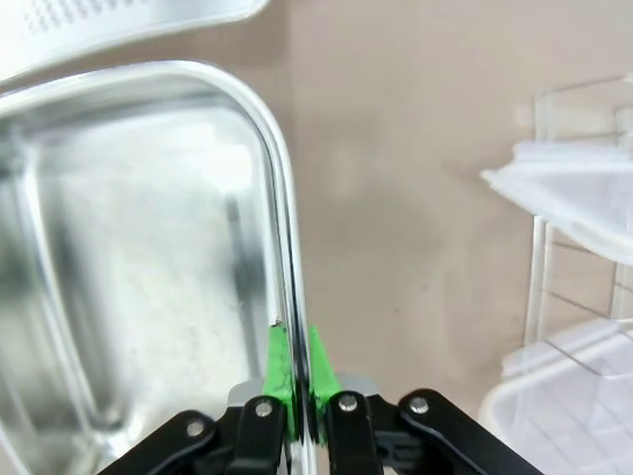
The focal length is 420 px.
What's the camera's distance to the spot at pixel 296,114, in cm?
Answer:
28.7 centimetres.
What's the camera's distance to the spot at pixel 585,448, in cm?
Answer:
30.6 centimetres.
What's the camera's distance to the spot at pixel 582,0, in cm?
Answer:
27.0 centimetres.
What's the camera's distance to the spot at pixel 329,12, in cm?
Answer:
27.9 centimetres.
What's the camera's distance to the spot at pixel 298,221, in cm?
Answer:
29.3 centimetres.
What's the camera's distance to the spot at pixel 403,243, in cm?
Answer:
29.3 centimetres.
